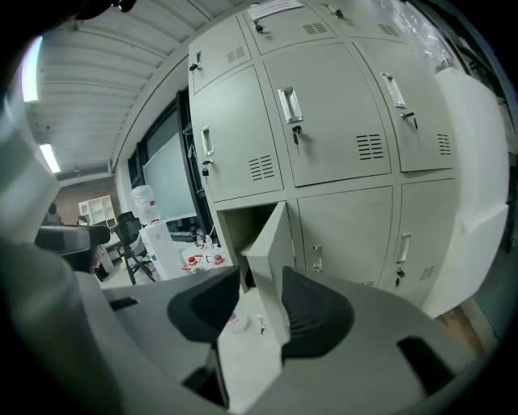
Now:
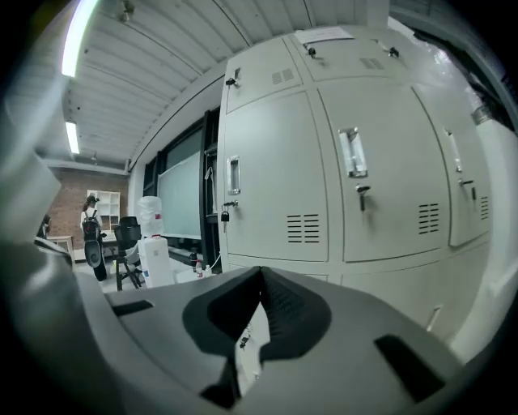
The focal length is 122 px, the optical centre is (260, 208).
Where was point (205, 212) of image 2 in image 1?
[196, 188]
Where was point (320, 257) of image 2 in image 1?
[277, 187]
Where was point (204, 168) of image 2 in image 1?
[185, 147]
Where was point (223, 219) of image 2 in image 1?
[204, 174]
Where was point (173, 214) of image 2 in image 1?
[166, 198]
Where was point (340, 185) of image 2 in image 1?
[282, 130]
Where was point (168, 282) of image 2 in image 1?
[175, 262]
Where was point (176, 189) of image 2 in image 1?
[163, 175]
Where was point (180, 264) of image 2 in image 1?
[183, 243]
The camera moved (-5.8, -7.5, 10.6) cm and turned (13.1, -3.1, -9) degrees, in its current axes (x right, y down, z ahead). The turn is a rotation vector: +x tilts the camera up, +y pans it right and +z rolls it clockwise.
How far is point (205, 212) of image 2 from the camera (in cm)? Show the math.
Same point in image 1: (196, 188)
Lens distortion: too large to triangulate
Estimated depth ≈ 137.8 cm
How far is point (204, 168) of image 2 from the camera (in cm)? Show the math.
Same point in image 1: (185, 147)
Lens distortion: too large to triangulate
Estimated depth ≈ 138.3 cm
